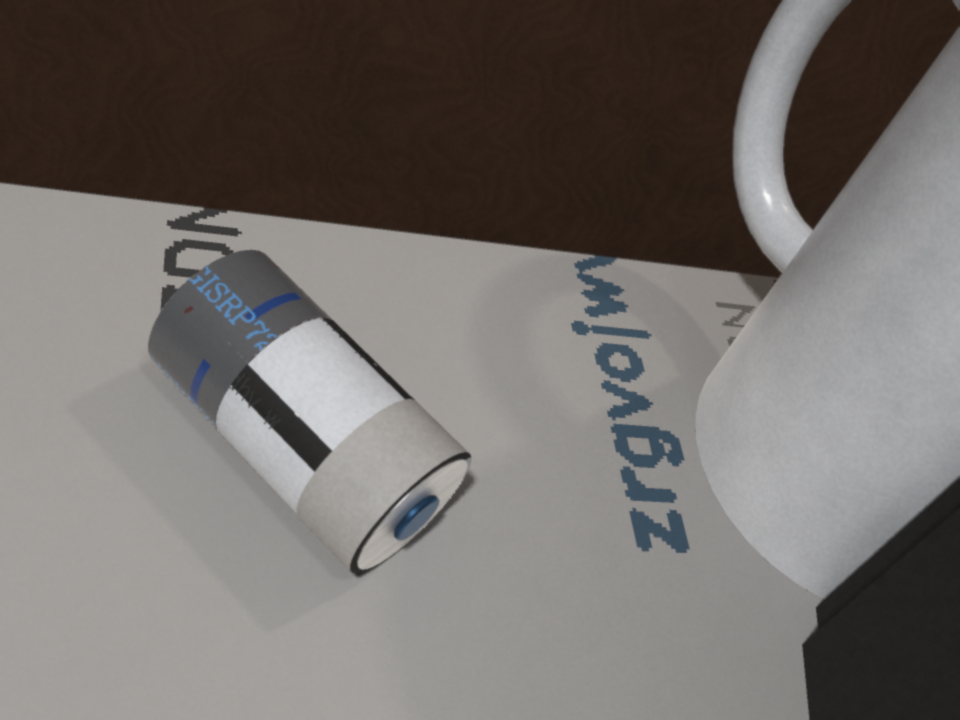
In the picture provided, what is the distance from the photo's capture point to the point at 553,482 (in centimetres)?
20.6

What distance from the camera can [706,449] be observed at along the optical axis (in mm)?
218

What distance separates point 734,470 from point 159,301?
0.11m

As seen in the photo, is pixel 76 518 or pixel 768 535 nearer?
pixel 76 518

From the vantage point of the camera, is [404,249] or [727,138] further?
[727,138]

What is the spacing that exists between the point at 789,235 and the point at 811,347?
0.143ft

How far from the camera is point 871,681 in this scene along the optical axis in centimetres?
17.6

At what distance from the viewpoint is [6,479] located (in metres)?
0.18

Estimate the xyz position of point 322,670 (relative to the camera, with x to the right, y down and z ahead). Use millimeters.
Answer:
(-24, 47, 172)

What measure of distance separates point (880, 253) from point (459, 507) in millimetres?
80

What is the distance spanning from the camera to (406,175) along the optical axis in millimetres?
535

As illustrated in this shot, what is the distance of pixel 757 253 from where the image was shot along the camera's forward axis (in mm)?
609

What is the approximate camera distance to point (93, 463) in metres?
0.18

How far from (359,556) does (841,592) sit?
86mm

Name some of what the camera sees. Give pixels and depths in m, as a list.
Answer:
- battery (307, 407): 0.171 m

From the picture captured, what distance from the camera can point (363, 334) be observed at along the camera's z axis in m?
0.21

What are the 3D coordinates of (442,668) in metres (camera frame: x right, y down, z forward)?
(-0.006, 0.048, 0.178)

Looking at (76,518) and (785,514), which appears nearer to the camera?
(76,518)
